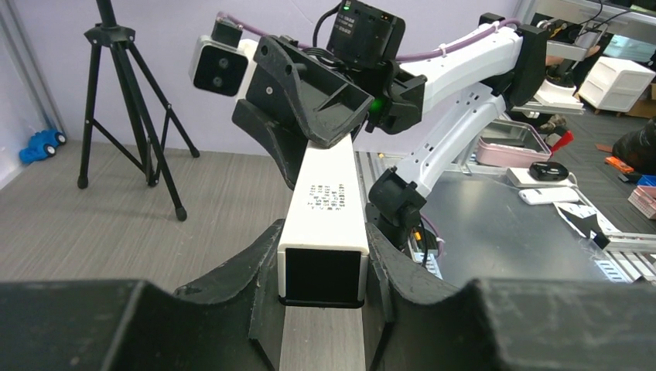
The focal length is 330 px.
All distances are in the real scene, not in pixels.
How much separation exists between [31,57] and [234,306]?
930mm

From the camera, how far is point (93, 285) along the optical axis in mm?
34

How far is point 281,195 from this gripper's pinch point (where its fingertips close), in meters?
0.580

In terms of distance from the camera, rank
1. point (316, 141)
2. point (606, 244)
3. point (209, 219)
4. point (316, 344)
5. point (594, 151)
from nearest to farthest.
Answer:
point (316, 141) < point (316, 344) < point (209, 219) < point (606, 244) < point (594, 151)

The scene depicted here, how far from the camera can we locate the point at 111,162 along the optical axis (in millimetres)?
743

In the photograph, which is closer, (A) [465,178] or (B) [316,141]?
(B) [316,141]

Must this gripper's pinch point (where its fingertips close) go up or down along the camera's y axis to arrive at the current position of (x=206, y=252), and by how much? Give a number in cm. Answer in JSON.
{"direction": "down", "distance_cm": 9.7}

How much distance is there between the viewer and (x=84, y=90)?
741 mm

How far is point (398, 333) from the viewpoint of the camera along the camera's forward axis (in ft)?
0.203

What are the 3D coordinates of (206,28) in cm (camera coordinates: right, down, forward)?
(-24.8, -32.2, 67.6)

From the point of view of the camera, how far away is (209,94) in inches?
29.67

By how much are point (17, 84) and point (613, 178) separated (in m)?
3.364

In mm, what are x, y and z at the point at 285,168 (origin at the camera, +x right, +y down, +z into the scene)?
(-29, -12, 230)

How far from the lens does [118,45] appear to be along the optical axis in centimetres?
50.2

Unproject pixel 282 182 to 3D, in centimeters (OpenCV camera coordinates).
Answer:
(-10.3, -0.9, 76.1)

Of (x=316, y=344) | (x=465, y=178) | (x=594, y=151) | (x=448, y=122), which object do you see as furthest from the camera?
(x=594, y=151)

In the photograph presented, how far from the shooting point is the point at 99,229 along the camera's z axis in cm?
59.3

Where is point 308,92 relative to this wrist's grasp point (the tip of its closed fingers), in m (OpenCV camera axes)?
(-0.012, -0.088, 0.099)

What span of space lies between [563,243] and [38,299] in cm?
85.7

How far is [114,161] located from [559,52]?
107.7 centimetres

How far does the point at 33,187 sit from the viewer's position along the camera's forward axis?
65.4cm

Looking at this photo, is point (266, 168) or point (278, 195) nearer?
point (278, 195)

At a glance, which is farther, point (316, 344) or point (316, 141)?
point (316, 344)

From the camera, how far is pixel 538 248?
2.224 ft

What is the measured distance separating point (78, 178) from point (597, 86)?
4437mm

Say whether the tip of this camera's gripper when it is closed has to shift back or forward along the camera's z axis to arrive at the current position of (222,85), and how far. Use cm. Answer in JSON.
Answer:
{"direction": "forward", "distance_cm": 15.6}

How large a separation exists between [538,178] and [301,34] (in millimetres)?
668
